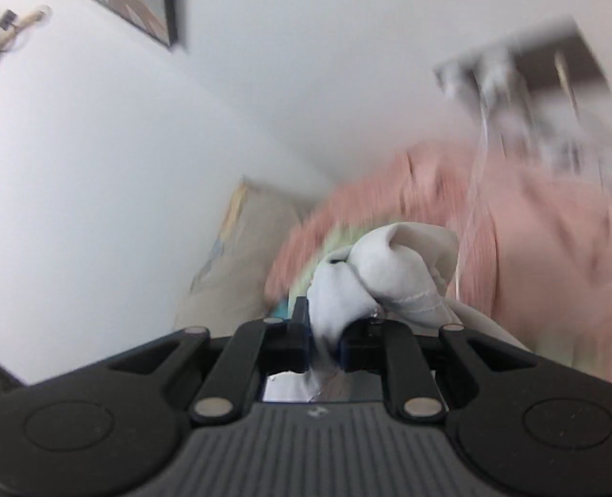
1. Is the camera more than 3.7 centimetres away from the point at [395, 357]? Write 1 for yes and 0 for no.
1
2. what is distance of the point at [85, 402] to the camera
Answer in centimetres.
5.3 centimetres from the camera.
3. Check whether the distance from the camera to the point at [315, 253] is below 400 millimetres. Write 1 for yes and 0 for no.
0
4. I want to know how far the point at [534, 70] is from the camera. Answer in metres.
It's 0.312 metres away.
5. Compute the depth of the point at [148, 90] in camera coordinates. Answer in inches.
It's roughly 46.2 inches from the lens.
